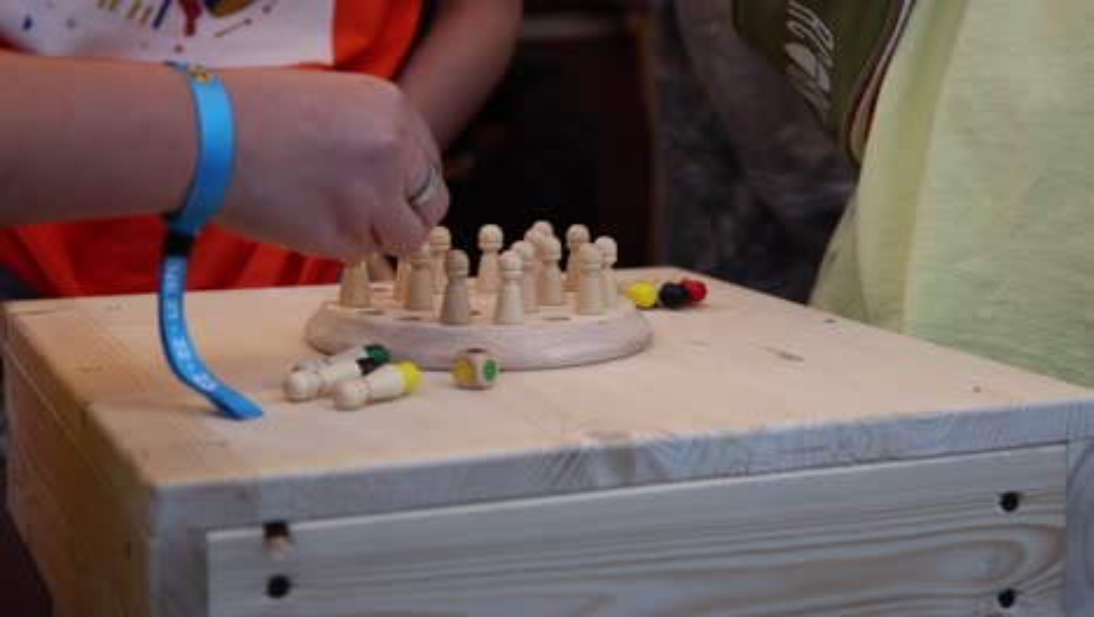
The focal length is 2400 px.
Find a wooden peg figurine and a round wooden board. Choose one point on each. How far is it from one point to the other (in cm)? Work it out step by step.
Wooden peg figurine: pixel (326, 377), depth: about 122.7 cm
Round wooden board: pixel (482, 333), depth: about 132.4 cm
Offset in the image plane: about 8.0 cm
Depth offset = 132.4 - 122.7 = 9.7 cm
Total distance = sqrt(offset in the image plane^2 + depth offset^2) = sqrt(8.0^2 + 9.7^2) = 12.6 cm
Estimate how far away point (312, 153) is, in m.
1.19
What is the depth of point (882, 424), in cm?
119.9
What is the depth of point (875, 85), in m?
1.54
